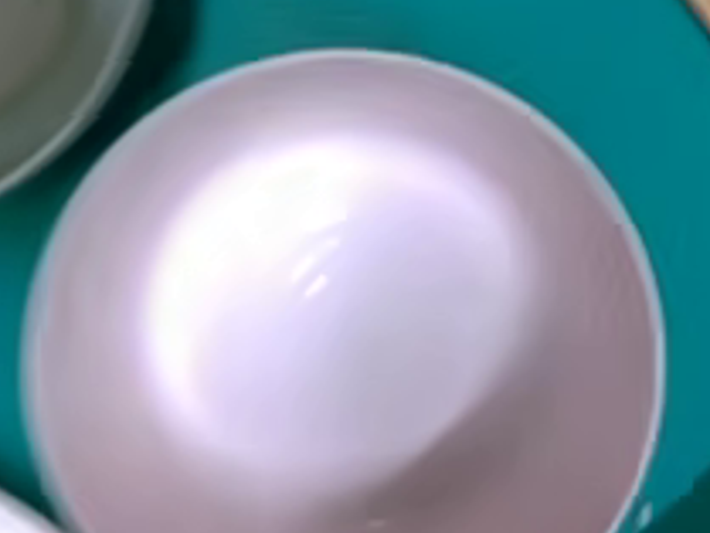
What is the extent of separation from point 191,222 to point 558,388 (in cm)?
8.9

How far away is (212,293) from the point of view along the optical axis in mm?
253

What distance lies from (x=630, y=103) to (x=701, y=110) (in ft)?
0.06

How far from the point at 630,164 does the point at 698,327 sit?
0.04 metres

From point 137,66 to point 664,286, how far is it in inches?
5.14

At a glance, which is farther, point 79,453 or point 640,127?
point 640,127

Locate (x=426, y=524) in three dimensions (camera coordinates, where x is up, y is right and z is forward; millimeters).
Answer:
(-58, 16, 245)

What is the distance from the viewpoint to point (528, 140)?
0.759ft

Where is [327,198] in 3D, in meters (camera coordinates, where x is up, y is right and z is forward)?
(0.015, -0.005, 0.250)

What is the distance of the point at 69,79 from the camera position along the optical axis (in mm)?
208

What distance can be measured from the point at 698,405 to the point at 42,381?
146mm

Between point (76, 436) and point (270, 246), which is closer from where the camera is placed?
point (76, 436)

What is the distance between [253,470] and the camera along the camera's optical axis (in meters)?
0.25

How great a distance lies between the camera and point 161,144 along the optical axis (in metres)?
0.23

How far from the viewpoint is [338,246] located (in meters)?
0.25

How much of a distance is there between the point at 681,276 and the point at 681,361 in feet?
0.07

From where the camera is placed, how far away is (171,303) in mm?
251

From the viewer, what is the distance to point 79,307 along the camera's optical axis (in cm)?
23.3

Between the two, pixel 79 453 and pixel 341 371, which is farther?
pixel 341 371

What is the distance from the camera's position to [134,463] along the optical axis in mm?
240

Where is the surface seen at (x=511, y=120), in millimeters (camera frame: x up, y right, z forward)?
(30, 33, 230)
